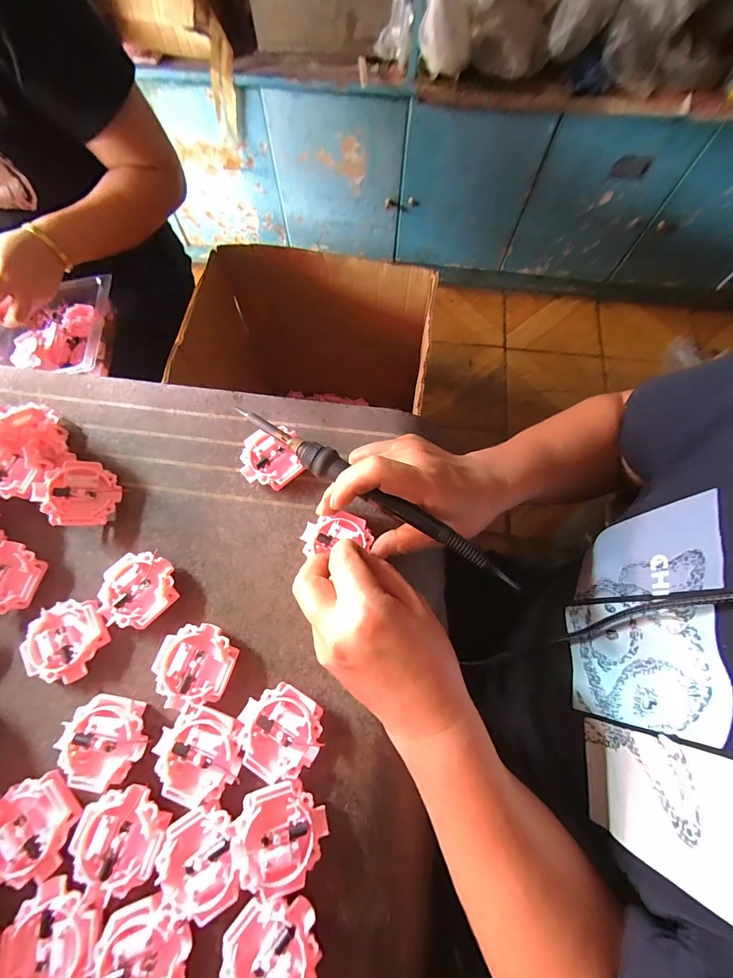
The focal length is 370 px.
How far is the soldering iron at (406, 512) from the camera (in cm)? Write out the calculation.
Edge pixels: (237, 410), (518, 590)
True size parallel to the image plane: about 23.7 cm
Size in pixels = sqrt((518 - 237)^2 + (590 - 410)^2) = 334 px
Distance = focal length * true size / size in pixels = 370 * 23.7 / 334 = 26.3 cm
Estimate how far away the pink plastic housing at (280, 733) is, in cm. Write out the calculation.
Edge pixels: (280, 682), (280, 781)
True size parallel to the image plane: about 6.7 cm
Size in pixels = 781 - 682 = 99 px
Distance = focal length * true size / size in pixels = 370 * 6.7 / 99 = 25.0 cm
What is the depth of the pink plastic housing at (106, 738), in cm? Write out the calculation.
Edge pixels: (100, 694), (100, 794)
True size parallel to the image plane: about 6.7 cm
Size in pixels = 794 - 694 = 100 px
Distance = focal length * true size / size in pixels = 370 * 6.7 / 100 = 24.8 cm
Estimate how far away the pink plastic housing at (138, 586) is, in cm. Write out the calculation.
Edge pixels: (96, 597), (179, 597)
True size parallel to the image plane: about 6.3 cm
Size in pixels = 179 - 96 = 83 px
Distance = focal length * true size / size in pixels = 370 * 6.3 / 83 = 28.1 cm
